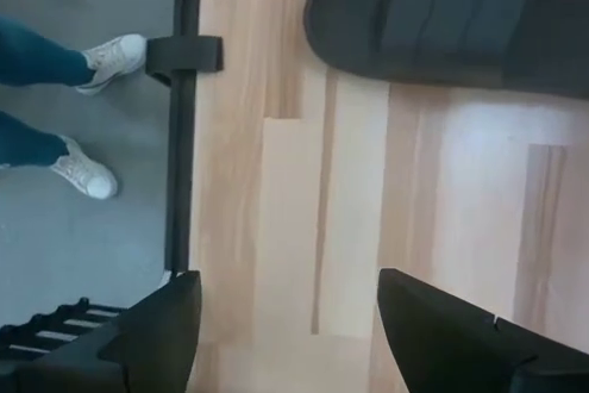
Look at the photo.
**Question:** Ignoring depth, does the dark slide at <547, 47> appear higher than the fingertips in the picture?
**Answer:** Yes

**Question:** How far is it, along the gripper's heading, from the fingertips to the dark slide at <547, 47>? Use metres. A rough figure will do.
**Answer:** 0.15 m

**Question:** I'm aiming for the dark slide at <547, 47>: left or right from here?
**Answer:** Right

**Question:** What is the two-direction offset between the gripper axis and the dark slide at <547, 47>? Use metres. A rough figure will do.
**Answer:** Right 0.16 m and up 0.07 m

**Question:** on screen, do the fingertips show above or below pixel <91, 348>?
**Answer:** Above

